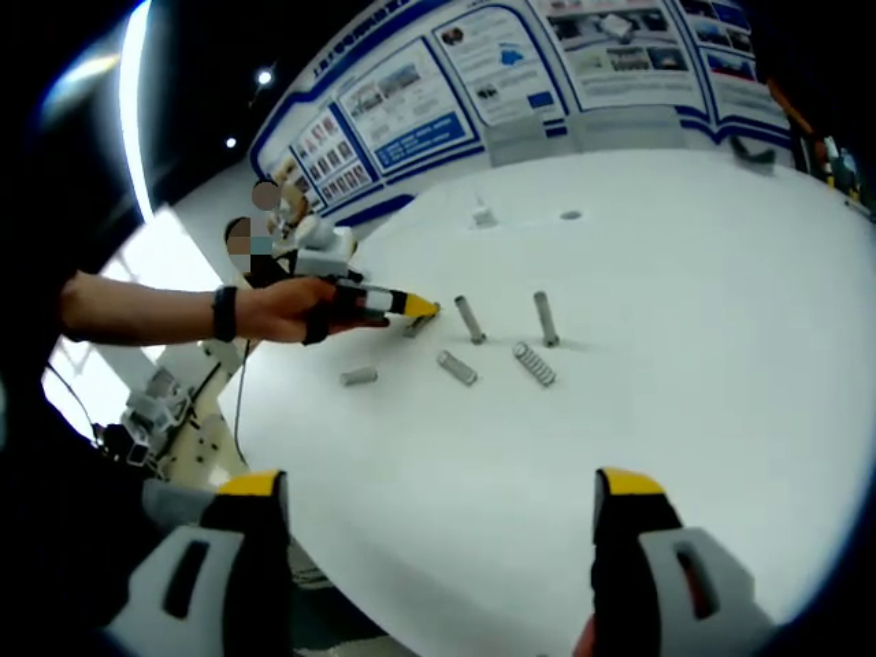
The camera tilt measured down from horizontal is 34°.
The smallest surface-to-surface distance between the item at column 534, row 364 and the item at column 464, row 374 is 3.8 cm.
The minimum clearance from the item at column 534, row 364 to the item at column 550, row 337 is 1.5 cm.
